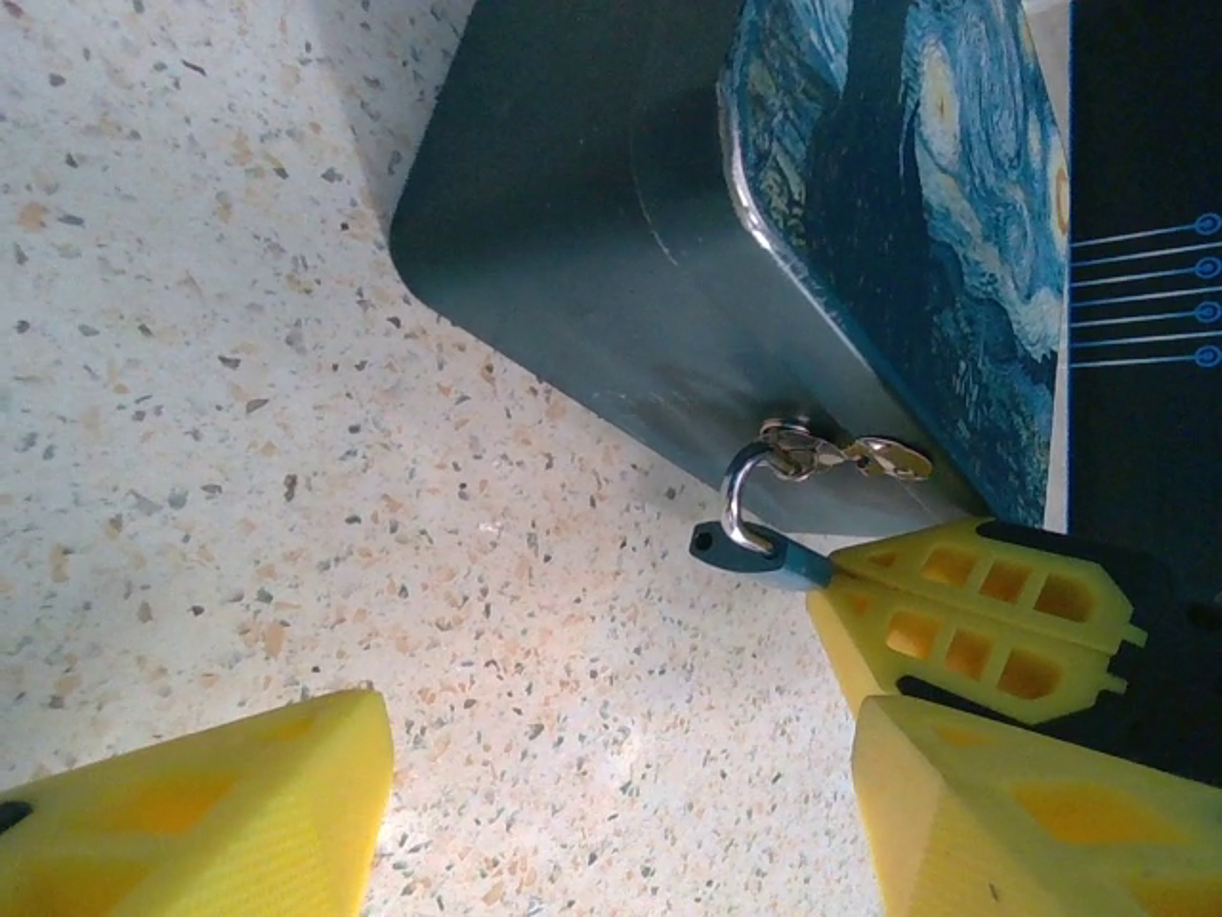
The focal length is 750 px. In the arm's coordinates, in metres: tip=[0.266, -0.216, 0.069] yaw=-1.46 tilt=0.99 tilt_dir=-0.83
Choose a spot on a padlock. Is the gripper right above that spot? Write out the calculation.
Padlock: at (736, 541)
Where the gripper would land: (361, 659)
Offset right in the image ≈ 0.059 m
Offset up in the image ≈ 0.020 m
Image right, in the arm's axes = (cos(yaw), sin(yaw)) = (cos(-1.46), sin(-1.46)) = (0.111, -0.994)
Image up, in the arm's axes = (-sin(yaw), cos(yaw)) = (0.994, 0.111)
Move = offset right × image right + offset up × image up = 0.059 × (0.111, -0.994) + 0.020 × (0.994, 0.111) = (0.026, -0.056) m
New position = tip + move = (0.266, -0.216) + (0.026, -0.056) = (0.292, -0.272) m
Length of the move = √(0.026² + (-0.056)²) = 0.062 m
Lined up (within 0.02 m)? 0.062 ≥ 0.02, so no
